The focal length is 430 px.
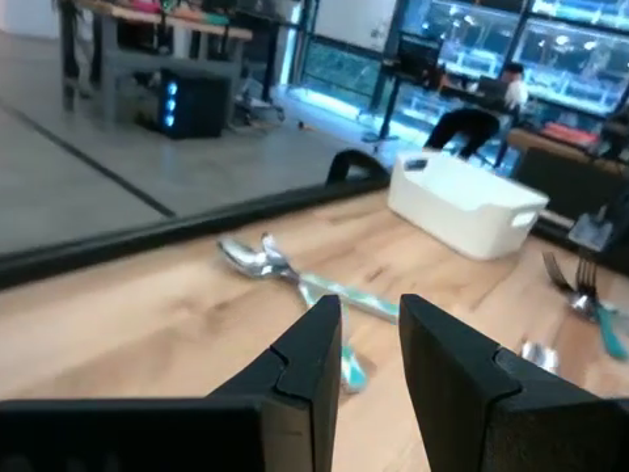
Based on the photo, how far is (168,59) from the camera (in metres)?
3.134

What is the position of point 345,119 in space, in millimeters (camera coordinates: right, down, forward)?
(356, -1317, 4838)

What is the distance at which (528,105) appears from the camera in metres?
3.833

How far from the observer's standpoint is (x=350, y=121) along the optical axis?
4.846 m

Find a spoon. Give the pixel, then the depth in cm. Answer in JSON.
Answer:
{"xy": [252, 257], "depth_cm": 39.4}

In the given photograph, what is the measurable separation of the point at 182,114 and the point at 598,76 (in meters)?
3.508

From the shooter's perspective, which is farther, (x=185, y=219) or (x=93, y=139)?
(x=93, y=139)

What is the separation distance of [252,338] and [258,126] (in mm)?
3939

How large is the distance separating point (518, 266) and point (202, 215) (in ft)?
1.316

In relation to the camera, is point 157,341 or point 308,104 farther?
point 308,104

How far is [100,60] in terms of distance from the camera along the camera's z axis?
3047 millimetres

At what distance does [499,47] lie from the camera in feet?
13.127

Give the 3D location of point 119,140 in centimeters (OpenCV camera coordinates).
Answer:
(-133.9, -65.4, 298.2)

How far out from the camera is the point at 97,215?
203.0cm

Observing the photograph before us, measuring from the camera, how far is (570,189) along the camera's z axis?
65.44 inches

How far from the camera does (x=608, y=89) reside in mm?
3565

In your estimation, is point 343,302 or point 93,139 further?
point 93,139

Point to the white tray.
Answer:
(465,209)

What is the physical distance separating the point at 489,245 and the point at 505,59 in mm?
4175
